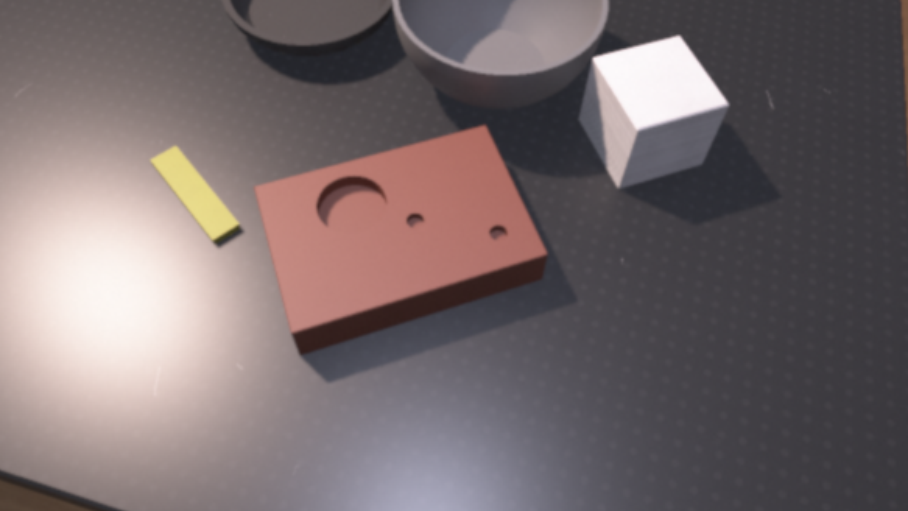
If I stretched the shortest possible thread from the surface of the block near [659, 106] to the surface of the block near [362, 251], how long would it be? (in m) ~0.070 m
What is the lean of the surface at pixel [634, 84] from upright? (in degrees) ~90 deg
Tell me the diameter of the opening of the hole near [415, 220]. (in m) ~0.010 m
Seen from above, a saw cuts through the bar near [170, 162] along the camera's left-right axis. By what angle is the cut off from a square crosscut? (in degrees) ~41 deg
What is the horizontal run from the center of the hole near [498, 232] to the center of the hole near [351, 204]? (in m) ~0.084 m
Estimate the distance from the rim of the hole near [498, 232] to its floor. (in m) ~0.006 m
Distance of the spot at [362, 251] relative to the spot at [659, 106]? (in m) ~0.187 m
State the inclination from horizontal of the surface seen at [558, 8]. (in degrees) ~58 deg
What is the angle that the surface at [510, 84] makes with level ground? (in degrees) ~86 deg
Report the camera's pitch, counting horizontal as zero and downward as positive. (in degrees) ~60 deg
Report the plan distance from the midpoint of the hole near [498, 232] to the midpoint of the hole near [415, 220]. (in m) ~0.047 m
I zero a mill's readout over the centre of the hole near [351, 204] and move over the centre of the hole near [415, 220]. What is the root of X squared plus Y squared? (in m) ~0.038 m
